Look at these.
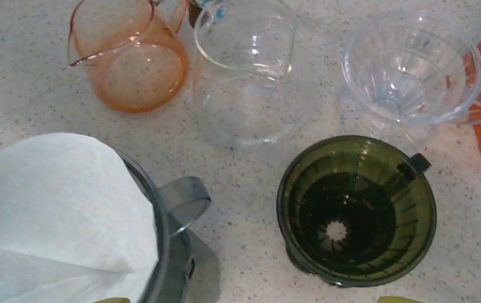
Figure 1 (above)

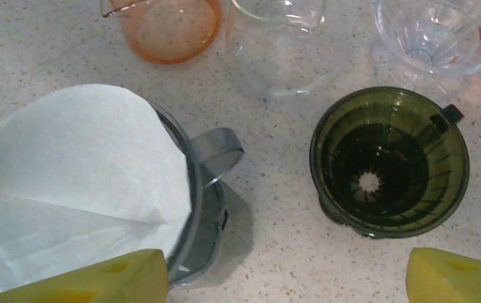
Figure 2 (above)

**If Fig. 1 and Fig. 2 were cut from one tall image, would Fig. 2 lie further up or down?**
down

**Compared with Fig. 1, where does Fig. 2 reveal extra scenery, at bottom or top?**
bottom

